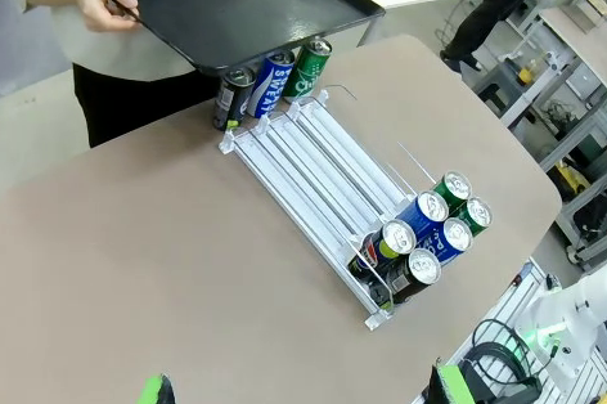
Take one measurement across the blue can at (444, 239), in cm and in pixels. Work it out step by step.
Real size ≈ 5.1 cm
Edge pixels: (435, 227), (458, 255)
Size in the image = √((458 − 435)² + (255 − 227)²) = 36 px
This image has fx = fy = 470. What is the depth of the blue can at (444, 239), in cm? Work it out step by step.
Depth = focal length × real size / size in the image = 470 × 5.1 / 36 = 66.6 cm
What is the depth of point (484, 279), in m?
0.796
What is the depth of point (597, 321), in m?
0.824
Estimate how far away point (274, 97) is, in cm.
75.9
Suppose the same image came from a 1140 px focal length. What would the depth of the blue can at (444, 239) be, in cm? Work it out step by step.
Depth = focal length × real size / size in the image = 1140 × 5.1 / 36 = 161.5 cm
